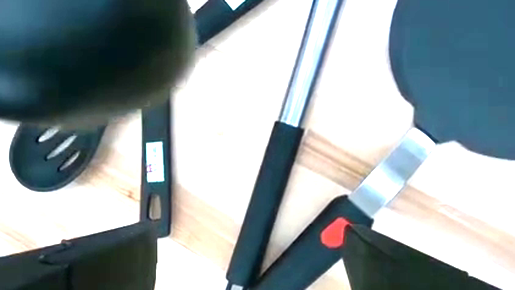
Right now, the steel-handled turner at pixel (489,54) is 186 millimeters from the gripper tips.
